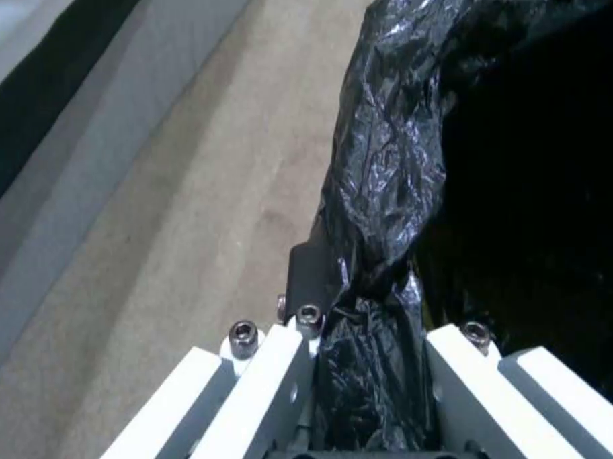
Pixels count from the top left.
I want to know how far pixel (224, 216) is from the camera. Roughly is fine. Say it as you would aloud. fifty-two centimetres
Length of the straight line joining pixel (156, 372) and pixel (343, 173)? Roughly is fine. Say it as you would aloud. forty-one centimetres
If I'm looking through this camera, how far away is pixel (515, 15)? Roughly is fine. Say it as you would aloud. thirteen centimetres
I'm trying to tell which is farther from the camera, pixel (343, 173) or pixel (177, 99). pixel (177, 99)
Does pixel (255, 402) appear deeper in the image than pixel (168, 184)? Return a boolean. false
I'd like the distance from the camera to pixel (156, 372). Roughly is fine. Say it as you would aloud. forty-three centimetres
What distance separates pixel (224, 216) from pixel (255, 402)? Roughly is fine. Say it as you would aloud. forty-seven centimetres
